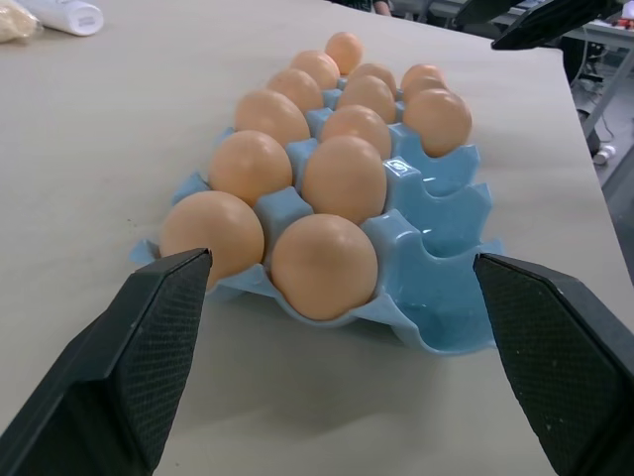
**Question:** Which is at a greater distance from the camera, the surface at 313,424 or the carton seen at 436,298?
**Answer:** the carton seen at 436,298

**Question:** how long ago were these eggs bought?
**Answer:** i can't tell from a photo when they were bought.

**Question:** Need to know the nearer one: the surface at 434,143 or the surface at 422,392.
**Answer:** the surface at 422,392

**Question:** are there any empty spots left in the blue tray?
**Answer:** yes, a few of its slots on the right side are empty.

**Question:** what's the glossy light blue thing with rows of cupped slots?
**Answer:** it's an egg tray.

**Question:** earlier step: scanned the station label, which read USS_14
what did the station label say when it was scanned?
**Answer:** it read USS_14.

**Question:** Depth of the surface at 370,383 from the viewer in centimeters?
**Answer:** approx. 12.9 centimetres

